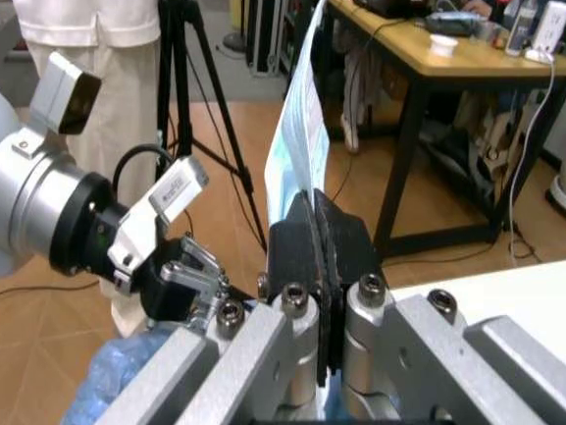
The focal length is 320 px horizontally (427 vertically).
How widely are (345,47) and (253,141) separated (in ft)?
2.507

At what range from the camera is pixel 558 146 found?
2373 millimetres

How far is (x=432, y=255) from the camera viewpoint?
1.685m

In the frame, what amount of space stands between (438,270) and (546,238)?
798 millimetres

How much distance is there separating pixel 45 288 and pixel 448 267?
1.869 m

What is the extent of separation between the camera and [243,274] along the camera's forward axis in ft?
4.860

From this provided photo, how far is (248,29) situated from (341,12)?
1.502 m

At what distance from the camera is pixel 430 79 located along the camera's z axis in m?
1.171

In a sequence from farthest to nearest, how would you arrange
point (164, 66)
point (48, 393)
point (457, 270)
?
point (457, 270) → point (48, 393) → point (164, 66)

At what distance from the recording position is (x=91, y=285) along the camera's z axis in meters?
1.324

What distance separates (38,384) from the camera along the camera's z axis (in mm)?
1060

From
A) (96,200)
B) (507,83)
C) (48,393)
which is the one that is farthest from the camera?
(507,83)

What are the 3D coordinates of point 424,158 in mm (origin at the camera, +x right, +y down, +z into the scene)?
(1014, -291, 2308)

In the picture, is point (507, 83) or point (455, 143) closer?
point (507, 83)

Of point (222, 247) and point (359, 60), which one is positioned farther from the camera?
point (359, 60)

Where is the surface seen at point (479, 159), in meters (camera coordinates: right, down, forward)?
(1.171, -0.237, 1.916)

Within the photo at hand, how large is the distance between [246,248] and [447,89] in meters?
1.015

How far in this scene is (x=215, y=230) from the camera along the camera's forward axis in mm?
1649

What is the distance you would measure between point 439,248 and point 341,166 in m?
0.740

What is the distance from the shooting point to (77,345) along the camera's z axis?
1160mm

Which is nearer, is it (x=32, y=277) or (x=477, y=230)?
(x=32, y=277)

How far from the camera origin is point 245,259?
1.543 m

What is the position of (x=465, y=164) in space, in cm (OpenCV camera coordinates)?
(106.1, -21.0, 186.7)
